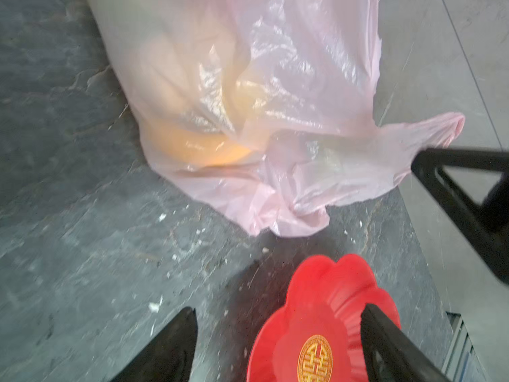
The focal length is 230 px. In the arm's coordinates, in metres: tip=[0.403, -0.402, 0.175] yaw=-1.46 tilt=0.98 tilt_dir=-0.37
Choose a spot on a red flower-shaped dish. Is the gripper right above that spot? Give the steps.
Red flower-shaped dish: pixel (306, 294)
Going straight down, the gripper lands at: (183, 301)
Error right in the picture ≈ 0.146 m
Error up in the picture ≈ 0.003 m
Picture right, in the arm's axes = (cos(yaw), sin(yaw)) = (cos(-1.46), sin(-1.46)) = (0.111, -0.994)
Picture up, in the arm's axes = (-sin(yaw), cos(yaw)) = (0.994, 0.111)
Move = error right × picture right + error up × picture up = 0.146 × (0.111, -0.994) + 0.003 × (0.994, 0.111) = (0.019, -0.145) m
New position = tip + move = (0.403, -0.402) + (0.019, -0.145) = (0.422, -0.547) m
Length of the move = √(0.019² + (-0.145)²) = 0.146 m
Lined up (within 0.02 m)? 0.146 ≥ 0.02, so no
